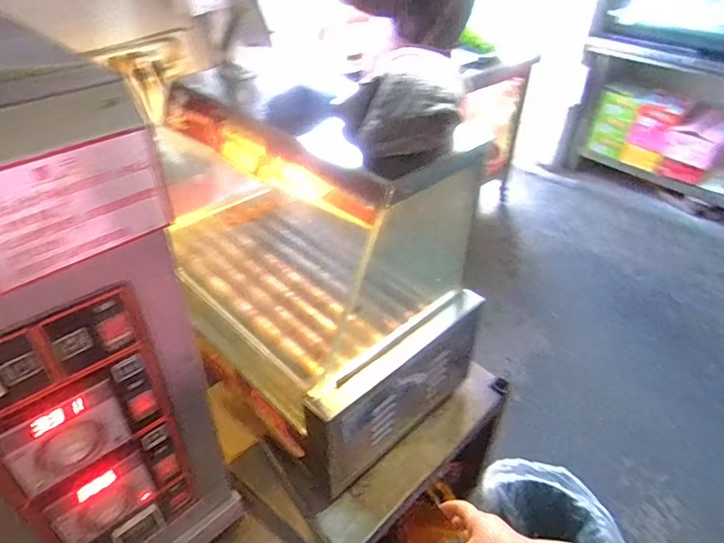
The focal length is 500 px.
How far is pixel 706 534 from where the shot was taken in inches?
58.82

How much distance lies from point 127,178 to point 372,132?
12.50 inches

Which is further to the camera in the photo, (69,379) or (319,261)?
(319,261)

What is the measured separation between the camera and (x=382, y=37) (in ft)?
5.236

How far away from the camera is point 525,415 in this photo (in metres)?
1.822

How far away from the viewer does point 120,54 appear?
3.554 ft

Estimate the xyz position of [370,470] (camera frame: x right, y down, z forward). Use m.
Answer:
(0.012, 0.306, 0.777)

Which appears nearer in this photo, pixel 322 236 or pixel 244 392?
pixel 244 392

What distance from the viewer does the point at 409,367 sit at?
0.813 meters

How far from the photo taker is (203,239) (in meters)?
1.000

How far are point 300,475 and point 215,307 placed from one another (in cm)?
29.2

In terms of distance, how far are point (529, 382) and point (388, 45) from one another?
4.185ft

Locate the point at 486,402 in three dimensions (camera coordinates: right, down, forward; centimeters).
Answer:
(23.1, 24.4, 93.8)

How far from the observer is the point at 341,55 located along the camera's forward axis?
173.1 cm

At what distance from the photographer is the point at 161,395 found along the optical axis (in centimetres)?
51.0

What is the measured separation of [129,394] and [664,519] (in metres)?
1.706

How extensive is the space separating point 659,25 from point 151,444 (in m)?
2.443

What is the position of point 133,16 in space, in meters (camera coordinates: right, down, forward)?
(-0.522, -0.582, 1.152)

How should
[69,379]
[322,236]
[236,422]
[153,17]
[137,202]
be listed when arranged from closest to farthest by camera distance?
[137,202], [69,379], [236,422], [322,236], [153,17]

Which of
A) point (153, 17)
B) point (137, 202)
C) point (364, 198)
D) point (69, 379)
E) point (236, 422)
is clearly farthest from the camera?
point (153, 17)

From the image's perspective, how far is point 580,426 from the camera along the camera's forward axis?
1.723 meters

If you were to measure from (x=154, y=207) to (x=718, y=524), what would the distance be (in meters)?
1.850
